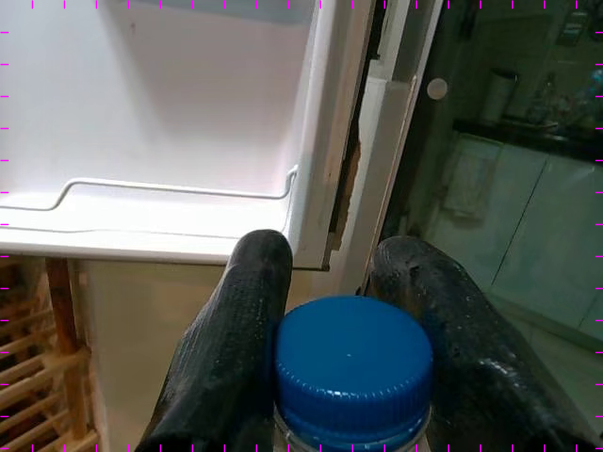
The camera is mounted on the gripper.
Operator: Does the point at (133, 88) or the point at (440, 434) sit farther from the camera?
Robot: The point at (133, 88), by depth.
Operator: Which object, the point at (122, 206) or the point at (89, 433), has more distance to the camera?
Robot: I'd go with the point at (89, 433).
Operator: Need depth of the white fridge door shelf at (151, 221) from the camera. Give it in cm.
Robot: Maybe 30.6cm.
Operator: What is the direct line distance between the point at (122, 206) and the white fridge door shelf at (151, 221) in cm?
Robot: About 2.9cm.
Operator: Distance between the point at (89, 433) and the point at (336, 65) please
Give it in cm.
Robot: I'd say 66.2cm.
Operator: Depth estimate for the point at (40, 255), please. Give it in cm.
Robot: Approximately 28.6cm.
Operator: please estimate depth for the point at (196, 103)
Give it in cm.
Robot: About 30.1cm.
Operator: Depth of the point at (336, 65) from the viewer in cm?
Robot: The camera is 26.3cm from the point at (336, 65).
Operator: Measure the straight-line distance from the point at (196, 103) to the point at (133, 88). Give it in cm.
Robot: approx 4.8cm
